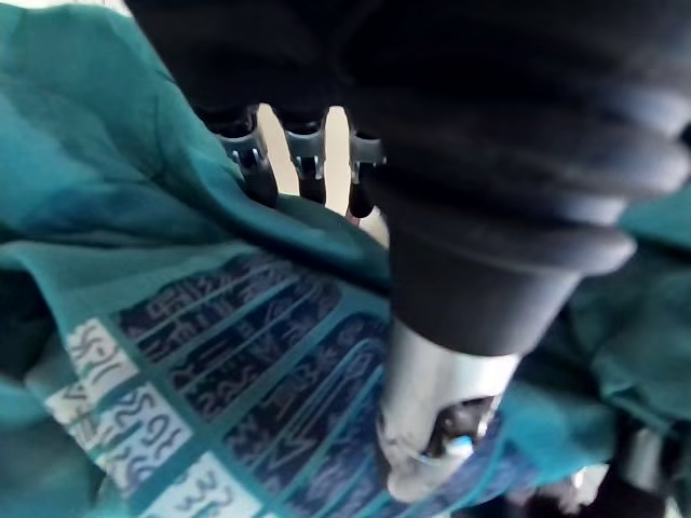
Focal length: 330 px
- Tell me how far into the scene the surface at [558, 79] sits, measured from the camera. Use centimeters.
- ~4.2 cm
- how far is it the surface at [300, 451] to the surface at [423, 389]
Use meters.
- ~0.049 m
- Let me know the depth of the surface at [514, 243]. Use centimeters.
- ~5.4 cm
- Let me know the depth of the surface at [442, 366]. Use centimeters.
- ~7.2 cm
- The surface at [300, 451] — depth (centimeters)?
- ~10.1 cm
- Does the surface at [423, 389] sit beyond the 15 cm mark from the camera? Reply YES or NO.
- NO
